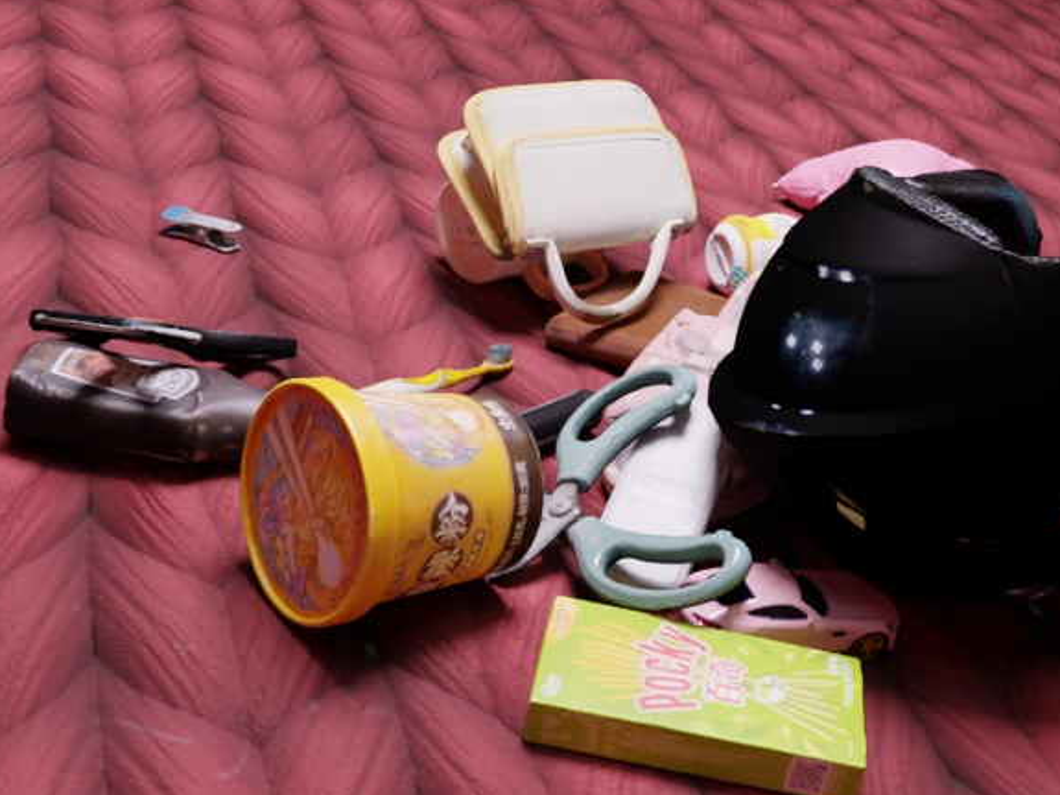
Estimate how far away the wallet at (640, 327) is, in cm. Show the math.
Edges: (544, 337), (726, 297)
Physical span across the line of sight ~ 12.8 cm
Apparent span = sqrt((726 - 544)**2 + (337 - 297)**2) = 186 px
Focal length ~ 1690 px
Distance from the camera = focal length * physical span / apparent span = 1690 * 12.8 / 186 = 116.3 cm
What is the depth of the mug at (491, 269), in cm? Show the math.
Edges: (435, 208), (608, 282)
Physical span across the line of sight ~ 13.5 cm
Apparent span = sqrt((608 - 435)**2 + (282 - 208)**2) = 188 px
Distance from the camera = focal length * physical span / apparent span = 1690 * 13.5 / 188 = 121.4 cm
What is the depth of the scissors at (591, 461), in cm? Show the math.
Edges: (491, 576), (744, 576)
Physical span across the line of sight ~ 13.6 cm
Apparent span = 744 - 491 = 253 px
Distance from the camera = focal length * physical span / apparent span = 1690 * 13.6 / 253 = 90.8 cm
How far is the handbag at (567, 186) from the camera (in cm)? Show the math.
Edges: (442, 218), (697, 216)
Physical span across the line of sight ~ 17.4 cm
Apparent span = sqrt((697 - 442)**2 + (218 - 216)**2) = 255 px
Distance from the camera = focal length * physical span / apparent span = 1690 * 17.4 / 255 = 115.3 cm
